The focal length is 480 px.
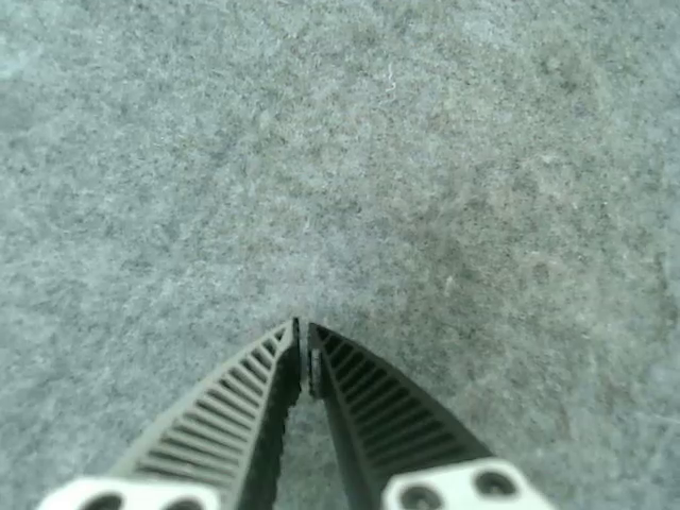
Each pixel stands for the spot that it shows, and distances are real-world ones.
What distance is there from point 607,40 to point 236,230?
0.150 metres

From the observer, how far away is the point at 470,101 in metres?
0.168

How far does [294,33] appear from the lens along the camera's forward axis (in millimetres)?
160

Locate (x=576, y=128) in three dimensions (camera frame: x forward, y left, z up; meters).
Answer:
(0.173, -0.087, 0.044)

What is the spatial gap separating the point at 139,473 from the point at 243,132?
10.7 centimetres

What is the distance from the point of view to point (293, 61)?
160mm

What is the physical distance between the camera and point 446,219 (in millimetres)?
163

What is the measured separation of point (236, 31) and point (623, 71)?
138mm

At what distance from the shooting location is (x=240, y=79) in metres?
0.157

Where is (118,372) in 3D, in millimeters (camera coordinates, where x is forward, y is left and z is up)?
(145, 64, -36)

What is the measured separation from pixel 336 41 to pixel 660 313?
0.147 metres

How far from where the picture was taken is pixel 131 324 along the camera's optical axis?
147 millimetres

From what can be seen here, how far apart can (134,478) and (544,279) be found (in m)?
0.138

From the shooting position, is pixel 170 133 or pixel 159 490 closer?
pixel 159 490

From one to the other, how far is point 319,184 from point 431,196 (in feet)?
0.125

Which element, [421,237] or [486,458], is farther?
[421,237]

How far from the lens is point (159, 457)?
0.085 metres

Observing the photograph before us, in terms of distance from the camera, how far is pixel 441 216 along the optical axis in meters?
0.163

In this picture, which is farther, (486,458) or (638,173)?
(638,173)

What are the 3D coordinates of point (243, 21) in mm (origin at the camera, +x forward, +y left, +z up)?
(158, 29, 75)

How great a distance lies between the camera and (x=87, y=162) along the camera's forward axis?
148mm
